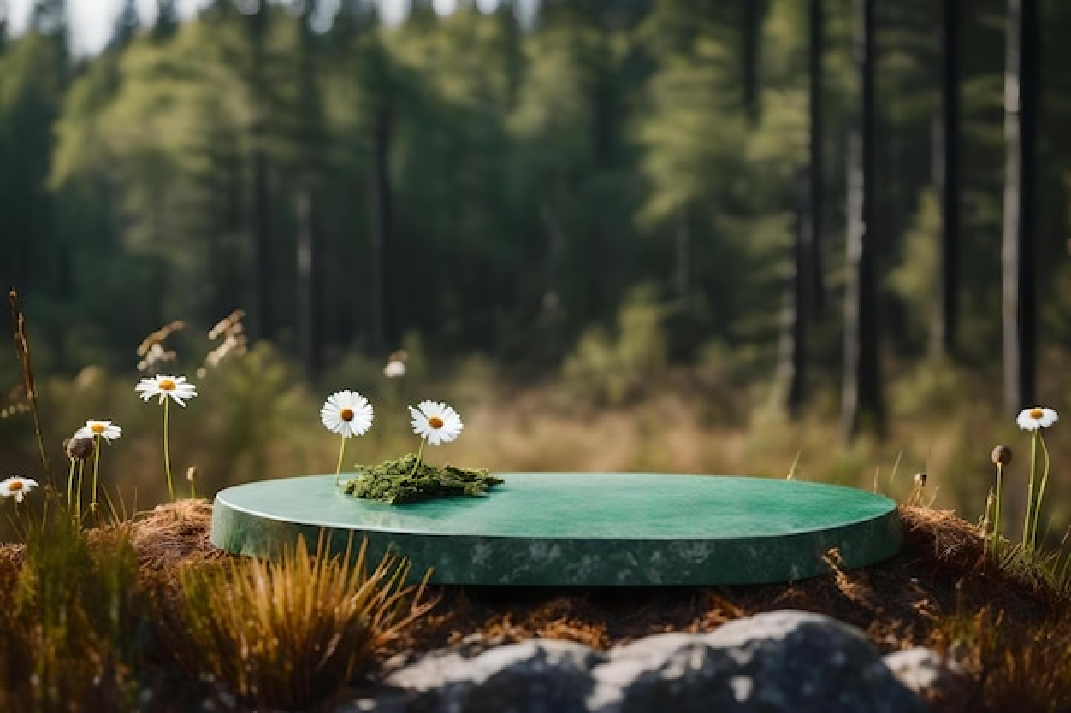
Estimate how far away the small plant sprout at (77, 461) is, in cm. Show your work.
Edges: (92, 438), (75, 513)
True size ~ 28.7 cm
Apparent size = sqrt((92 - 75)**2 + (513 - 438)**2) = 77 px
Focal length ~ 1330 px
Distance from the camera = focal length * true size / apparent size = 1330 * 28.7 / 77 = 495.7 cm
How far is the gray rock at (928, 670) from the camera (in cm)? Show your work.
Edges: (882, 658), (964, 688)
True size ~ 26.7 cm
Apparent size = sqrt((964 - 882)**2 + (688 - 658)**2) = 87 px
Distance from the camera = focal length * true size / apparent size = 1330 * 26.7 / 87 = 408.2 cm
